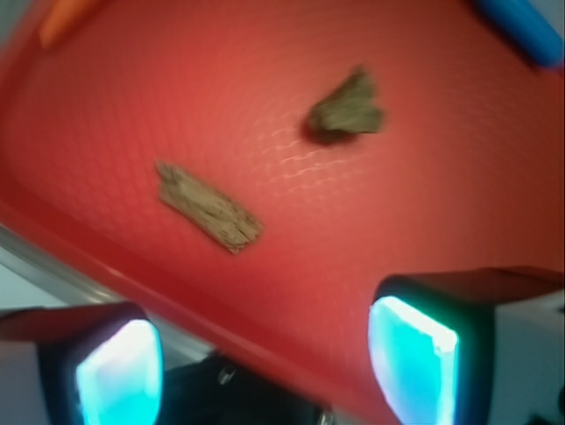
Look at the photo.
> What is the Euclidean distance between point (320, 345) and the wood chip at (210, 207)?
[A] 12 cm
[B] 8 cm
[A] 12 cm
> distance from camera to the wood chip at (210, 207)?
[A] 46 cm
[B] 11 cm
[C] 29 cm
[D] 18 cm
[D] 18 cm
> Estimate the distance from the camera to point (494, 183).
[A] 55 cm
[B] 13 cm
[C] 34 cm
[D] 21 cm
[D] 21 cm
> How far back from the lens is point (231, 189)?
[A] 37 cm
[B] 26 cm
[C] 19 cm
[C] 19 cm
> At what distance from the camera does point (370, 137) appear?
[A] 32 cm
[B] 20 cm
[B] 20 cm
